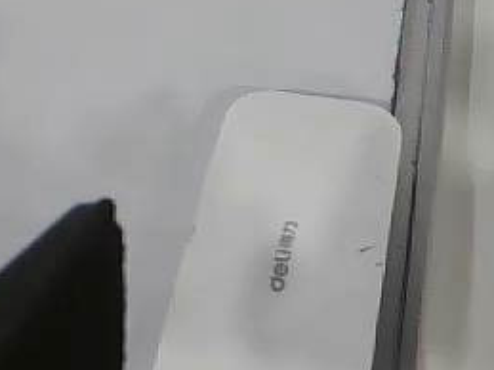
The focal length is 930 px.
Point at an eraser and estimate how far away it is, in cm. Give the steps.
Pixel: (275, 300)
Edges: (176, 284), (377, 317)
Size in pixels = sqrt((377 - 176)^2 + (317 - 284)^2) = 204 px
Actual size: about 6.2 cm
Depth = focal length * actual size / size in pixels = 930 * 6.2 / 204 = 28.3 cm
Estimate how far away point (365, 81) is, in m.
0.370
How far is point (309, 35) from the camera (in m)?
0.384
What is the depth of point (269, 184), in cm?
30.6
